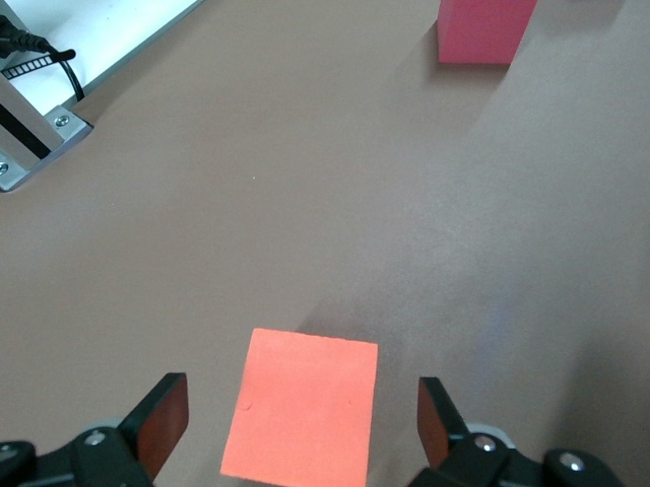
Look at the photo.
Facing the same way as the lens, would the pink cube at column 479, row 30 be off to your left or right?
right
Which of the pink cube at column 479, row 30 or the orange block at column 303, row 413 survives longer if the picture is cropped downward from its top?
the orange block
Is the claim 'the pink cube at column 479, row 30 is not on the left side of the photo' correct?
yes
